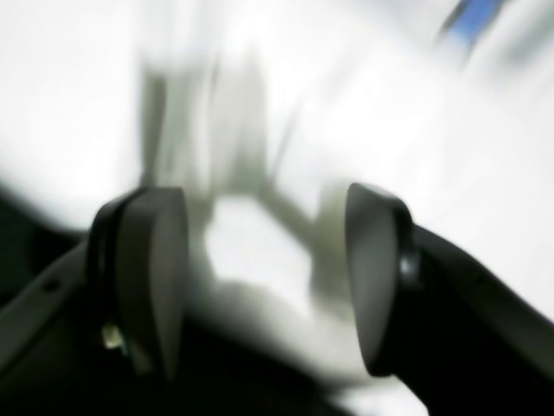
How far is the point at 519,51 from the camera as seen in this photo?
17.4 centimetres

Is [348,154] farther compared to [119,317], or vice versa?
[348,154]

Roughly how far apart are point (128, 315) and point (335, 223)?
9.3cm

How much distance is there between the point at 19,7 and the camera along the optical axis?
11.9 cm

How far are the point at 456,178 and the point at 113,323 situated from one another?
0.138m

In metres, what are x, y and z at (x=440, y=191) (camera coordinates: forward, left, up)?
(0.171, -0.061, 0.006)

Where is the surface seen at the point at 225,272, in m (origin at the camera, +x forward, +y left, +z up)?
(0.148, 0.017, -0.021)

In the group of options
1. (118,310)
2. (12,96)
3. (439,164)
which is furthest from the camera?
(439,164)

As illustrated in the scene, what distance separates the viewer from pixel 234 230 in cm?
14.7

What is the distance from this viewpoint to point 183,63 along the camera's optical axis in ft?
0.441

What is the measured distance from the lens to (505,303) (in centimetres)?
7.2

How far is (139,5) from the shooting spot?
0.128m

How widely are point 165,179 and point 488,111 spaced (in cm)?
12.3

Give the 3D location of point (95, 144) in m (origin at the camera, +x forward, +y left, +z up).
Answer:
(0.129, 0.053, 0.018)

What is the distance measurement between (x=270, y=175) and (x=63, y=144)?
0.063m

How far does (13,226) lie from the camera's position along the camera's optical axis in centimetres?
12.5

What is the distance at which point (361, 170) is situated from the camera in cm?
15.9

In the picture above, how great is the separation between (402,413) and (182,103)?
145 millimetres

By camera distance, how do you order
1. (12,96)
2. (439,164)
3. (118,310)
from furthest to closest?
1. (439,164)
2. (12,96)
3. (118,310)

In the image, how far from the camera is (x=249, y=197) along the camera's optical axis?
0.481 ft

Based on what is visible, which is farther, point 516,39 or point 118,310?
point 516,39

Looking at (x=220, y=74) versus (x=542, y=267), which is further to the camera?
(x=542, y=267)

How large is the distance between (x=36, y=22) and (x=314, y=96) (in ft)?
0.273
